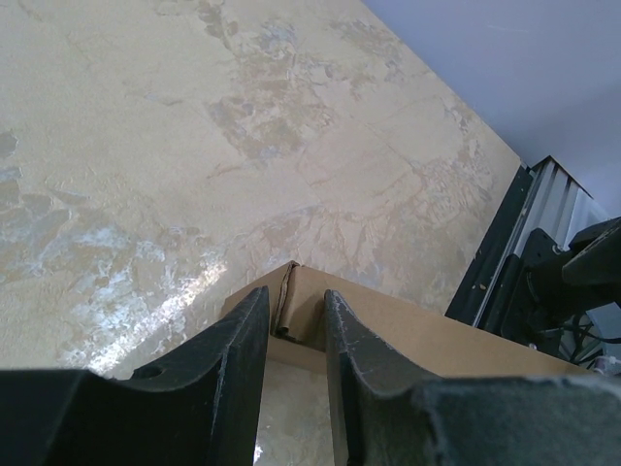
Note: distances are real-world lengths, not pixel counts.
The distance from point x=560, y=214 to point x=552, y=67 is 21.2 cm.
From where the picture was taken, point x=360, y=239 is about 35.6 cm away.
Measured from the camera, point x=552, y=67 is 54.1 cm away.
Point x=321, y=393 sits 27.0 cm from the camera.
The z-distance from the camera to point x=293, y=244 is 31.9 cm.
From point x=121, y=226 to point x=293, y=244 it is 13.0 cm.
